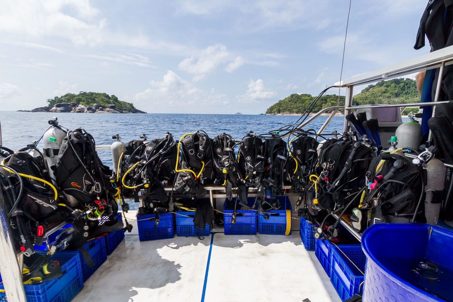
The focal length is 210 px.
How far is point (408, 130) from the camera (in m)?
1.850
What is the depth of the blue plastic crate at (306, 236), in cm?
231.8
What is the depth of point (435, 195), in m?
1.267
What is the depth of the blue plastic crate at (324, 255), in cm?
202.7
